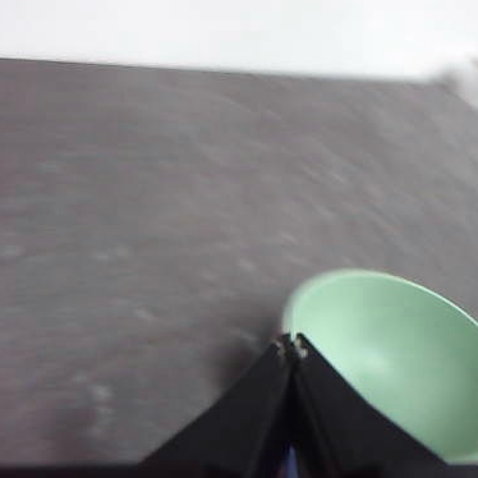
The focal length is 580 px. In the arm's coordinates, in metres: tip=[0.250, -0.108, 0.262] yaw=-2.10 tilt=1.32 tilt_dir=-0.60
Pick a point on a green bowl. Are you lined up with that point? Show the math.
Green bowl: pixel (410, 350)
Where the gripper would land if lowered vertically: below the image
Error right in the image ≈ 0.147 m
Error up in the image ≈ 0.209 m
Image right, in the arm's axes = (cos(yaw), sin(yaw)) = (cos(-2.10), sin(-2.10)) = (-0.505, -0.863)
Image up, in the arm's axes = (-sin(yaw), cos(yaw)) = (0.863, -0.505)
Move = error right · image right + error up · image up = 0.147 · (-0.505, -0.863) + 0.209 · (0.863, -0.505) = (0.106, -0.232) m
New position = tip + move = (0.250, -0.108) + (0.106, -0.232) = (0.356, -0.340) m
Length of the move = √(0.106² + (-0.232)²) = 0.255 m
Lined up (within 0.02 m)? 0.255 ≥ 0.02, so no
